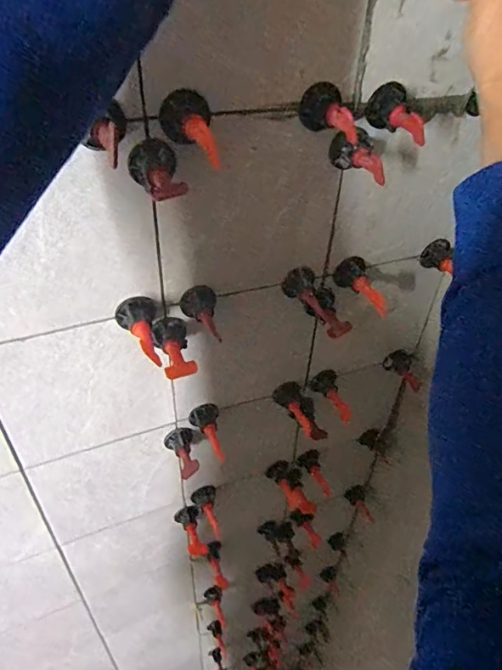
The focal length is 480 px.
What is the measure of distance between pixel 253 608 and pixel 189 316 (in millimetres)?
740

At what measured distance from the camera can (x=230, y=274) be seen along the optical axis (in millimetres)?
412

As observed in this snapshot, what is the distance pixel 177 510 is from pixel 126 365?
26.9 cm

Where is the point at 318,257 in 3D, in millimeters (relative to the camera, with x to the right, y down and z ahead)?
(62, -70, 434)

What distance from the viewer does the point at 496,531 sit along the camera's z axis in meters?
0.262

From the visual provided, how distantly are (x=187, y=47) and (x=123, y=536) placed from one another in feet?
1.761

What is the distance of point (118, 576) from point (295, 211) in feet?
1.784

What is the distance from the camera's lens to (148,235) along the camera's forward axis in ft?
1.175

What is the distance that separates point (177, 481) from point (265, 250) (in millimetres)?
319

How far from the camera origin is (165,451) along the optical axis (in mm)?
521

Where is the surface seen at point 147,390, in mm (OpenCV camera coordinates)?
(-100, 53, 461)

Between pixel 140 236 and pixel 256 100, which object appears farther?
pixel 140 236

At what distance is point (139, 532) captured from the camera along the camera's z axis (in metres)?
0.604

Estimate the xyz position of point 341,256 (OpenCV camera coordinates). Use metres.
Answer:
(0.084, -0.073, 0.444)

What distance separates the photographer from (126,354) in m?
0.421

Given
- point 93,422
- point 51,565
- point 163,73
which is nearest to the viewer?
point 163,73

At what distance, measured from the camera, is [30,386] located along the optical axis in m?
0.402

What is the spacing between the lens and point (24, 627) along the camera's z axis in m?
0.626

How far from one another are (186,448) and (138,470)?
0.215 ft

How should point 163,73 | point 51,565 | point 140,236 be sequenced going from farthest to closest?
point 51,565, point 140,236, point 163,73

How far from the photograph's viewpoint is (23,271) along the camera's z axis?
1.096 ft

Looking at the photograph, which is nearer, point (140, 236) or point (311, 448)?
point (140, 236)

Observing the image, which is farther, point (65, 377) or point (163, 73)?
point (65, 377)
